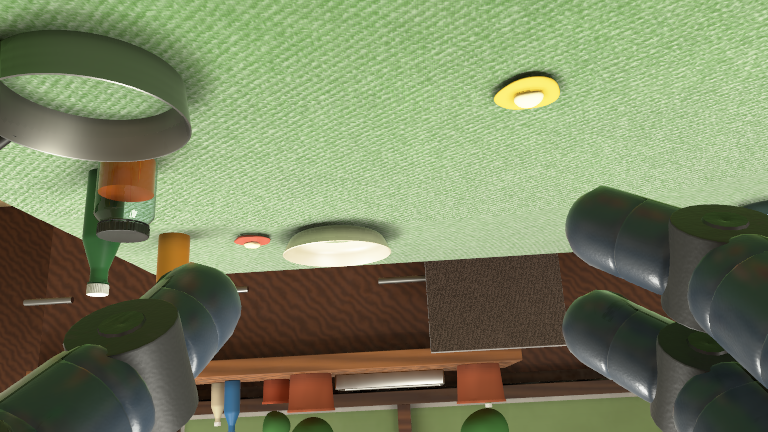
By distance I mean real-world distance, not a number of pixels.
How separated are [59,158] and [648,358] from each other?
1.047m

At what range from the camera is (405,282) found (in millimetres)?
2235

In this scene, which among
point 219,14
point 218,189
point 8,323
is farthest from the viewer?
point 8,323

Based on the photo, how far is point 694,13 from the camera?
2.271 feet

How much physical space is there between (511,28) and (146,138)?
1.681 ft

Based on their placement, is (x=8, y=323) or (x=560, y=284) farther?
(x=8, y=323)

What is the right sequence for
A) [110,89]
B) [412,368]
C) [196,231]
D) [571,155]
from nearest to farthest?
[110,89]
[571,155]
[196,231]
[412,368]

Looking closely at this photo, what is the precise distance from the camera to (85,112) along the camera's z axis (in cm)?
84.3

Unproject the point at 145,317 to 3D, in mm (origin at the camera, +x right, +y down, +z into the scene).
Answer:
(-41, 17, 106)

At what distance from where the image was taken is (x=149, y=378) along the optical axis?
0.100 metres

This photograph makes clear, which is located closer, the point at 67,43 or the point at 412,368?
the point at 67,43

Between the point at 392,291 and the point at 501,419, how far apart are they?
615 millimetres

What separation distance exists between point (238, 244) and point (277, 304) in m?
0.919

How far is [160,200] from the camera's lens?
119.9cm

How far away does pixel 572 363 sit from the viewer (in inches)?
117.49

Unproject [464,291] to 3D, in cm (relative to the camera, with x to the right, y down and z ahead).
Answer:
(27.6, 25.9, 212.0)

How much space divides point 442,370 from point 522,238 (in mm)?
1078

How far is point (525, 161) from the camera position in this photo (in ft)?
3.604

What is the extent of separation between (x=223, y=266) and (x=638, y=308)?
172.0 centimetres

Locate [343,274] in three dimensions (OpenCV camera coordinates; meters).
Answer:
(-0.159, 0.230, 2.434)

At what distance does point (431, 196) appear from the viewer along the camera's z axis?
1258 millimetres

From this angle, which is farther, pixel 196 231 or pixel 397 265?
pixel 397 265

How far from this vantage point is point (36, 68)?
63.8 centimetres
